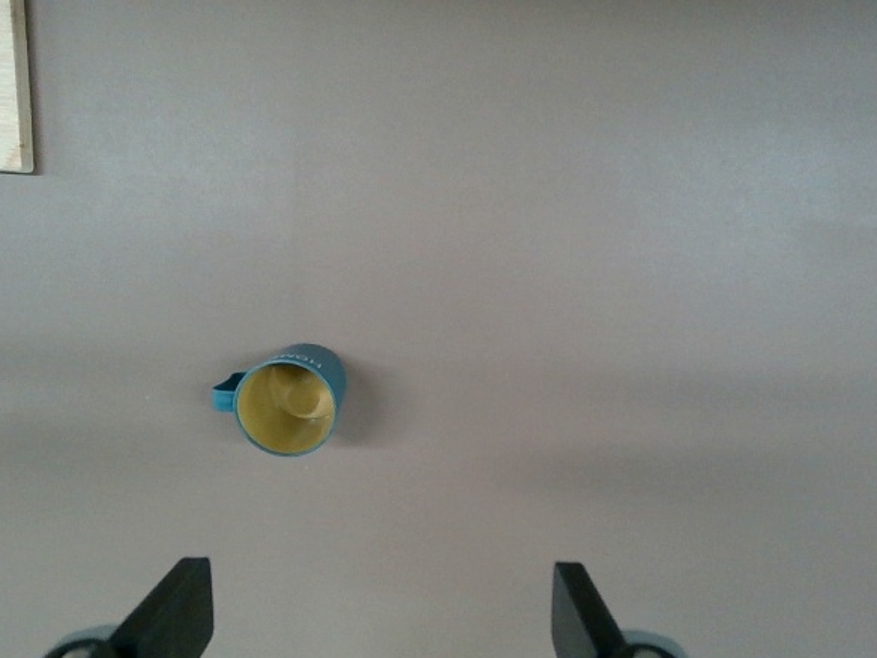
Q1. With 12 o'clock as straight ahead, which is closer to the direction of the handle for a viewer in front of the camera looking back at it: 9 o'clock or 3 o'clock?
A. 9 o'clock
B. 3 o'clock
A1. B.

Q2. Would moving the gripper left in the camera's view bring it closer to the cup?
A. yes
B. no
A2. A.

Q3. If this image were rotated 180 degrees, which side of the gripper would the cup be on, left or right?
A. left
B. right
A3. B.

